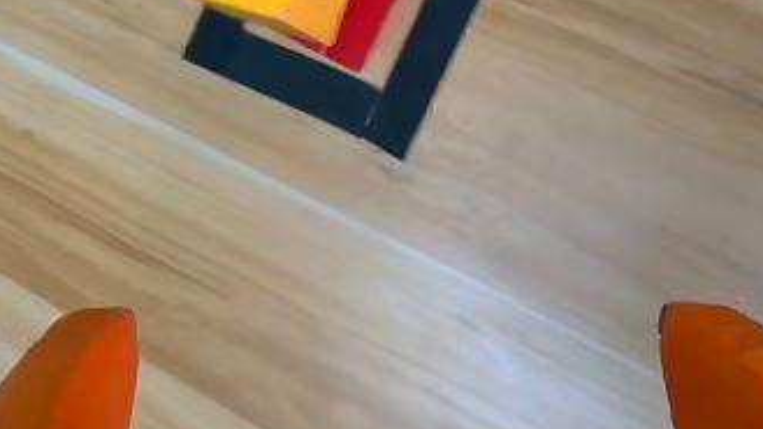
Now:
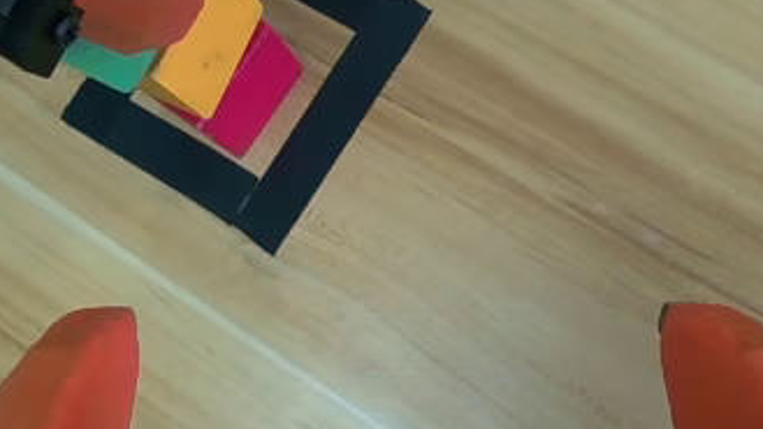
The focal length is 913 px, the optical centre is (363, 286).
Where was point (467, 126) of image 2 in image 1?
[576, 9]
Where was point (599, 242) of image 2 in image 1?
[720, 106]
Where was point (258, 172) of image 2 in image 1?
[379, 84]
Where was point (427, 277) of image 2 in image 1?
[554, 162]
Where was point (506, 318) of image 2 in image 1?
[636, 192]
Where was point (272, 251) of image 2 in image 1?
[402, 157]
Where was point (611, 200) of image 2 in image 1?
[728, 63]
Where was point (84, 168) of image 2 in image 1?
[213, 102]
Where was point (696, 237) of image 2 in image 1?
out of view
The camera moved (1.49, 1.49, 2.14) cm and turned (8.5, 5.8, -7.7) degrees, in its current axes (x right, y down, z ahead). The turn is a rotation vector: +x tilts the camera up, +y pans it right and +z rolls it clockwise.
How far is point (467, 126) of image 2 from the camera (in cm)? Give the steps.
In image 1: (576, 9)
Lens distortion: small
With the camera's turn undone = (576, 9) rotated by (-8.5, -5.8, 7.7) degrees = (500, 178)
Shift in y = 178 - 126 = 52 px
Pixels from centre = 178 - 286 = -108 px
Depth = (focal length × move down - pixels from centre × move ahead) / shift = (913 × 1.49 - (-108) × 2.14) / 52 = (1360.37 - (-231.12)) / 52 = 1591.49 / 52 = 30.6 cm
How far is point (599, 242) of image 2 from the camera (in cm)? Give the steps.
In image 1: (720, 106)
Lens distortion: small
With the camera's turn undone = (720, 106) rotated by (-8.5, -5.8, 7.7) degrees = (624, 288)
Shift in y = 288 - 242 = 46 px
Pixels from centre = 288 - 286 = 2 px
Depth = (focal length × move down - pixels from centre × move ahead) / shift = (913 × 1.49 - 2 × 2.14) / 46 = (1360.37 - 4.28) / 46 = 1356.09 / 46 = 29.5 cm
